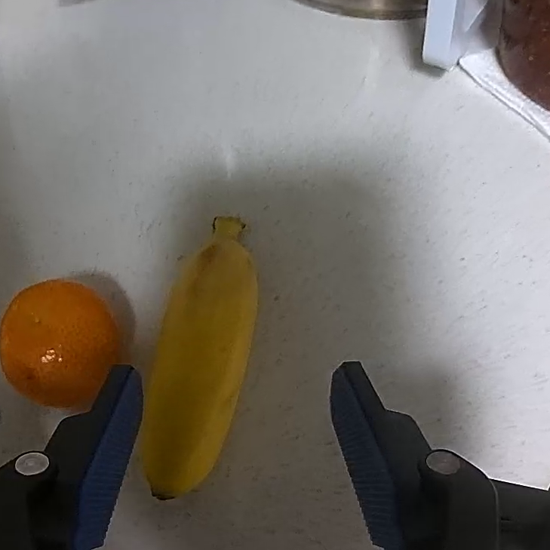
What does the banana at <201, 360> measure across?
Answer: About 2.9 cm.
